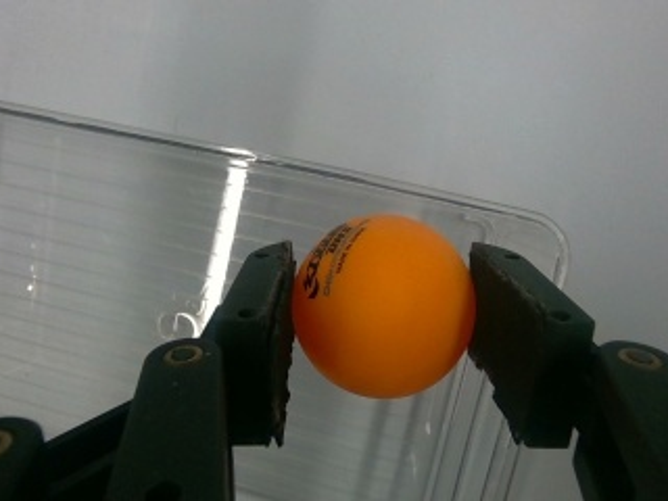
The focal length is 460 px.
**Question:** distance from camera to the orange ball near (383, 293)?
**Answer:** 7.6 cm

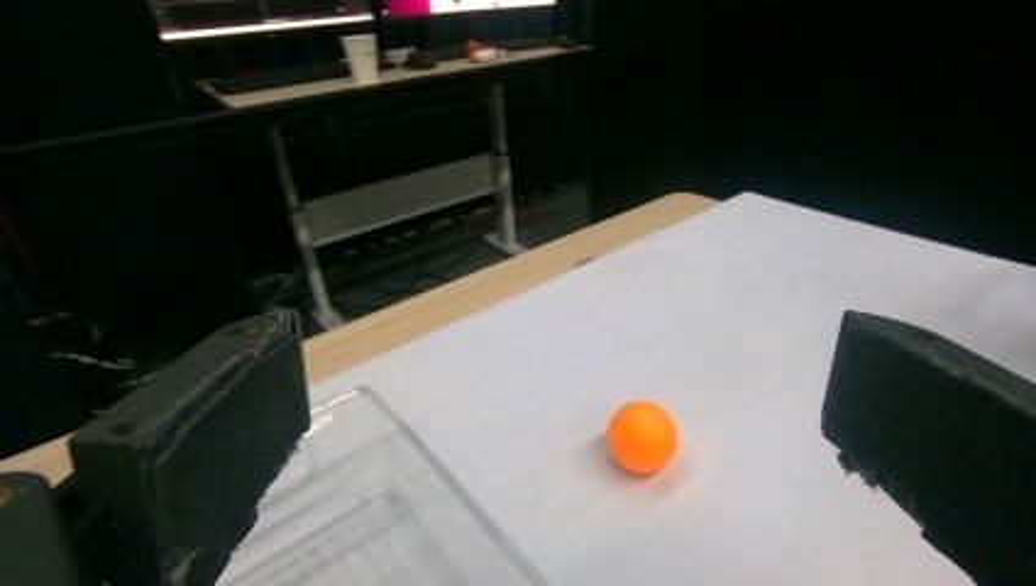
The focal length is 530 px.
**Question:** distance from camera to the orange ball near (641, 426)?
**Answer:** 29.6 cm

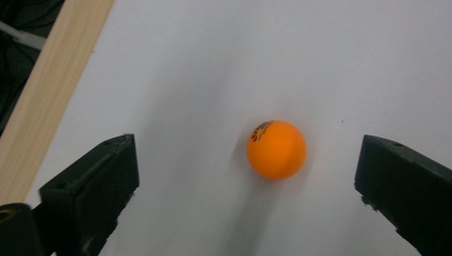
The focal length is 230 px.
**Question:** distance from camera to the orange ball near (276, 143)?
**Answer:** 14.4 cm

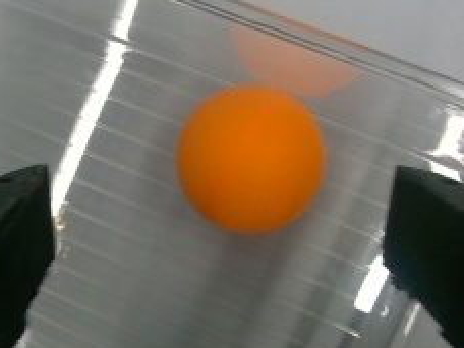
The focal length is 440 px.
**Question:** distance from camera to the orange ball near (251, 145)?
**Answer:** 11.1 cm

